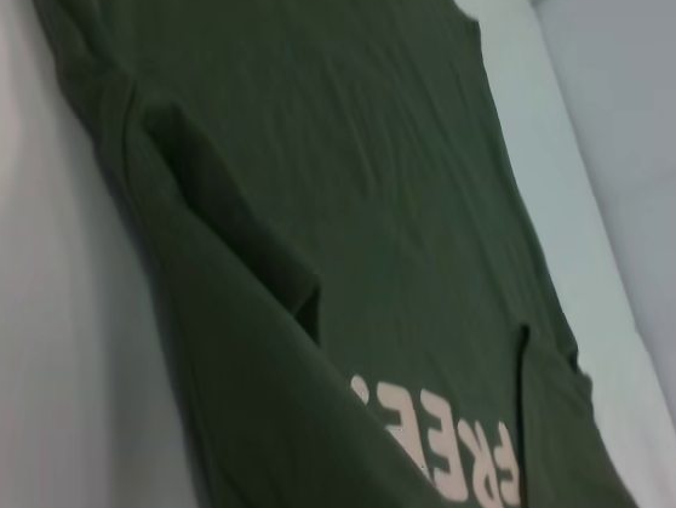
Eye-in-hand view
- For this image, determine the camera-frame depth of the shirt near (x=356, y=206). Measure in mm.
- approximately 388 mm
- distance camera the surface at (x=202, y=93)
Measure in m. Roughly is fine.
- approximately 0.31 m
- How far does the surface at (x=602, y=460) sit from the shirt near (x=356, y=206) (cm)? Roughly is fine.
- approximately 30 cm
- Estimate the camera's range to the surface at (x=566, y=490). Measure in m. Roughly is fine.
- approximately 0.48 m
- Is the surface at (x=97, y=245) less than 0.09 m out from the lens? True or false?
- false
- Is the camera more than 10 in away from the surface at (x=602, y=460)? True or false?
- true
